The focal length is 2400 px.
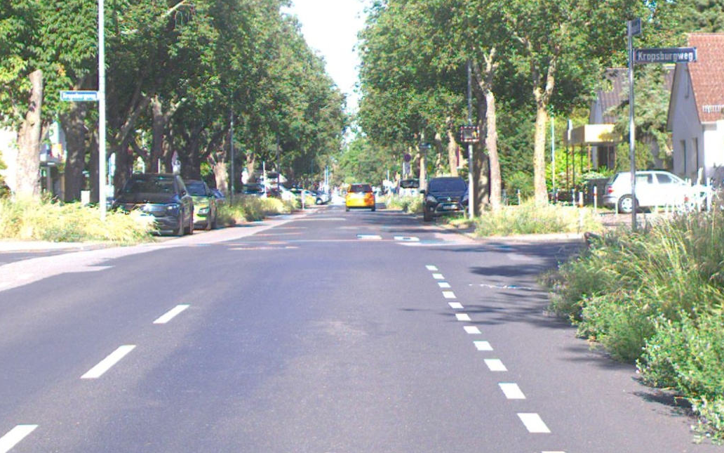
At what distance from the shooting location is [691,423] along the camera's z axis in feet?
47.8

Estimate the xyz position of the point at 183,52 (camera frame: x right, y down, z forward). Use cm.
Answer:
(-537, -520, 7236)

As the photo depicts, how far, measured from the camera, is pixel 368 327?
22.4 meters

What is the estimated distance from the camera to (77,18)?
55893mm

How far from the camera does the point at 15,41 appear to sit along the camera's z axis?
54779 millimetres

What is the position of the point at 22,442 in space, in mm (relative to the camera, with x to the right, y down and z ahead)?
(-1859, 1171, 13189)

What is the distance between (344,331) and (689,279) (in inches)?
144

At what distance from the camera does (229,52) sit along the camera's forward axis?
6956 cm

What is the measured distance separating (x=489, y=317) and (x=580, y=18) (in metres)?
31.3

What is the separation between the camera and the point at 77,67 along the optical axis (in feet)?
183

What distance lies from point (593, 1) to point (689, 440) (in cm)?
3840

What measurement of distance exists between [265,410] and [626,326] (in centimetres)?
659

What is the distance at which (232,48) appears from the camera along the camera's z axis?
69.8 meters

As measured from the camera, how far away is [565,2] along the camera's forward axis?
5106 centimetres

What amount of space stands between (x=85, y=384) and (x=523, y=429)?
3.66 m

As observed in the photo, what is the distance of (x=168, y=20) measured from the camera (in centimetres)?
6523

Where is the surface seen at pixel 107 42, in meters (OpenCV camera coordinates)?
(-5.86, -4.21, 55.32)
